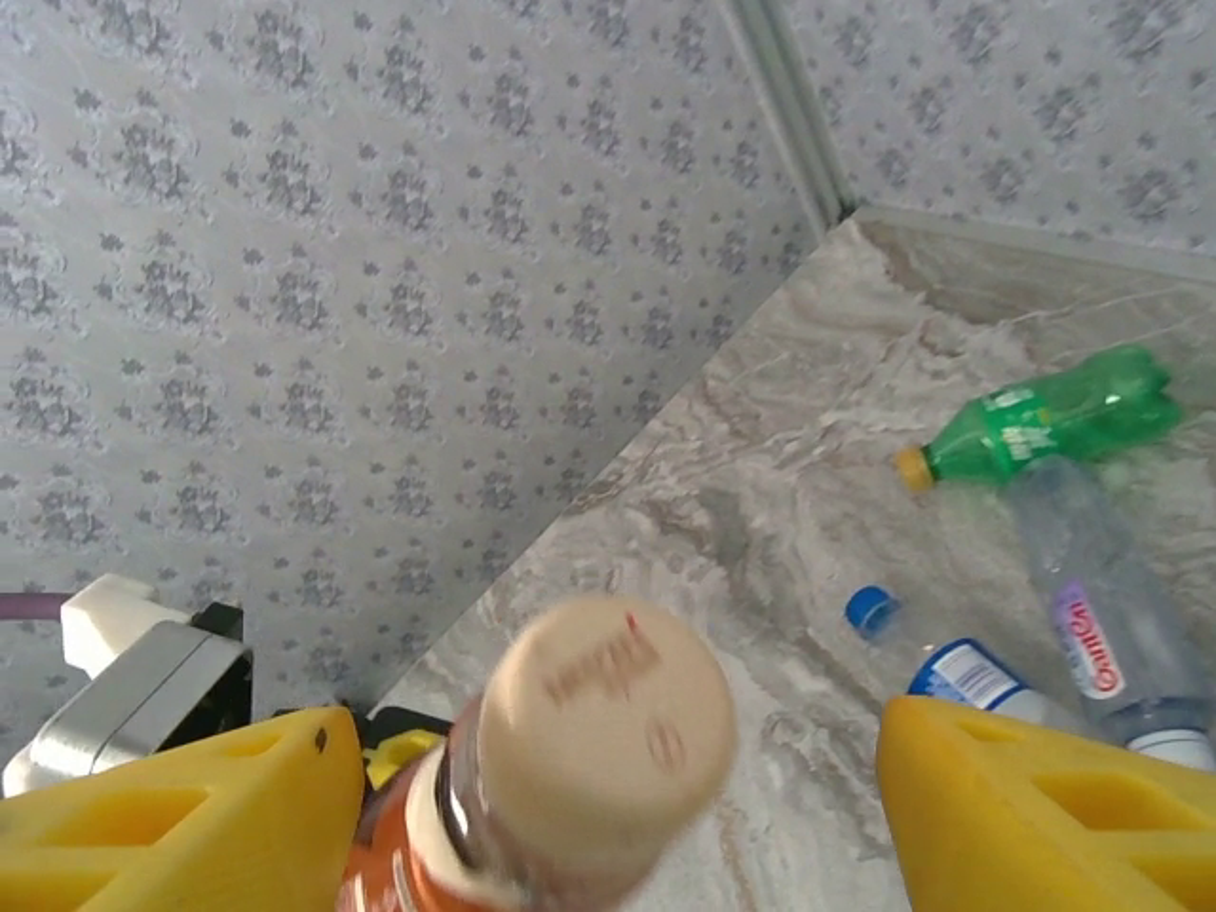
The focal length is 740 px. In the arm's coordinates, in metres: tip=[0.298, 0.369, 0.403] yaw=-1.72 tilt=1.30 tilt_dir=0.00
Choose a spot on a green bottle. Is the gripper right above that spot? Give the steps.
Green bottle: pixel (1045, 422)
Spot straight below the gripper: (618, 737)
Error right in the picture ~ 0.131 m
Error up in the picture ~ 0.294 m
Picture right, in the arm's axes = (cos(yaw), sin(yaw)) = (cos(-1.72), sin(-1.72)) = (-0.149, -0.989)
Picture up, in the arm's axes = (-sin(yaw), cos(yaw)) = (0.989, -0.149)
Move = error right * picture right + error up * picture up = 0.131 * (-0.149, -0.989) + 0.294 * (0.989, -0.149) = (0.271, -0.173) m
Target = tip + move = (0.298, 0.369) + (0.271, -0.173) = (0.569, 0.196) m
Distance to move = sqrt(0.271**2 + (-0.173)**2) = 0.322 m
Lined up (within 0.02 m)? 0.322 >= 0.02, so no
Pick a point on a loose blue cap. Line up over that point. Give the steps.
Loose blue cap: pixel (871, 608)
Spot straight below the gripper: (618, 737)
Error right in the picture ~ -0.005 m (measured parallel to the ground, though from here the point appears right of the landing spot)
Error up in the picture ~ 0.220 m
Picture right, in the arm's axes = (cos(yaw), sin(yaw)) = (cos(-1.72), sin(-1.72)) = (-0.149, -0.989)
Picture up, in the arm's axes = (-sin(yaw), cos(yaw)) = (0.989, -0.149)
Move = error right * picture right + error up * picture up = -0.005 * (-0.149, -0.989) + 0.220 * (0.989, -0.149) = (0.218, -0.028) m
Target = tip + move = (0.298, 0.369) + (0.218, -0.028) = (0.516, 0.341) m
Distance to move = sqrt(0.218**2 + (-0.028)**2) = 0.220 m
Lined up to begin with (within 0.02 m)? 0.220 >= 0.02, so no
